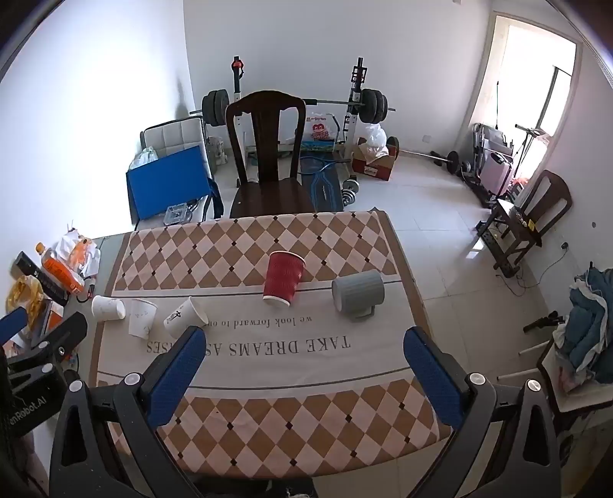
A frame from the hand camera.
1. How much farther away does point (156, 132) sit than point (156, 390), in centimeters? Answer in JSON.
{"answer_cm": 98.6}
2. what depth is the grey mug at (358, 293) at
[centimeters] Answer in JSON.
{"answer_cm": 50.0}
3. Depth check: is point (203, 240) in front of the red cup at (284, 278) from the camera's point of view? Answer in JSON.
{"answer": false}
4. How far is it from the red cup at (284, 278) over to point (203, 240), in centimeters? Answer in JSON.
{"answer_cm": 30.9}
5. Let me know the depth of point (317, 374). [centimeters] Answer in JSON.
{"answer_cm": 46.6}
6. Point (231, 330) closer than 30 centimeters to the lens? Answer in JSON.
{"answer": false}
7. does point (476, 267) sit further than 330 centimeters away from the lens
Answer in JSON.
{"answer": false}
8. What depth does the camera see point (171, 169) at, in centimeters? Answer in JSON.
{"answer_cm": 107.9}
